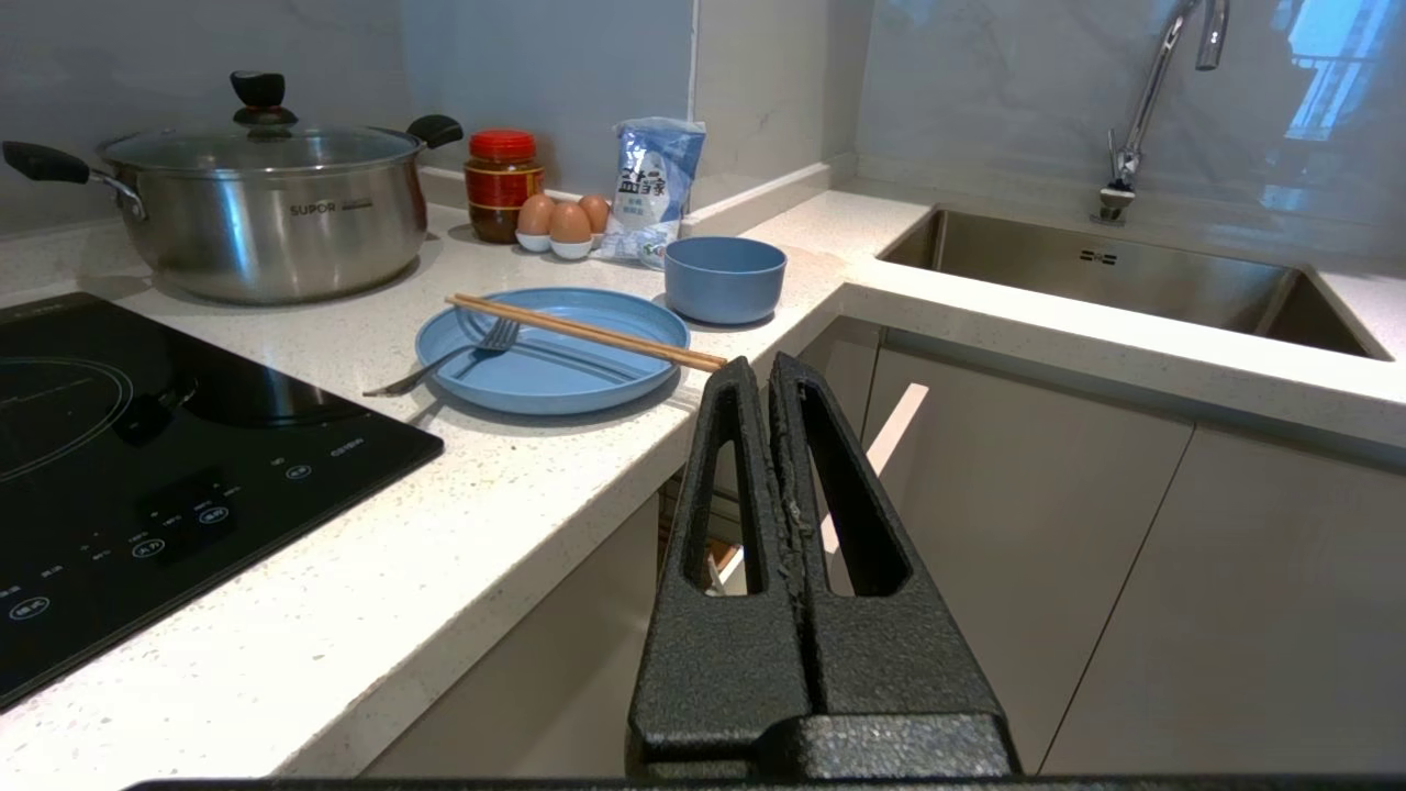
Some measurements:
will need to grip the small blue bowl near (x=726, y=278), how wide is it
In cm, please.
10.5 centimeters
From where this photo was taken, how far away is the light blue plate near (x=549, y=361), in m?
0.553 meters
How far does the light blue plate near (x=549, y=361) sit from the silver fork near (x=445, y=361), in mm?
82 millimeters
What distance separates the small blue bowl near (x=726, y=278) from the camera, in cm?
61.5 centimeters
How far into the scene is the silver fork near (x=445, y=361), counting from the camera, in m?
0.499 meters
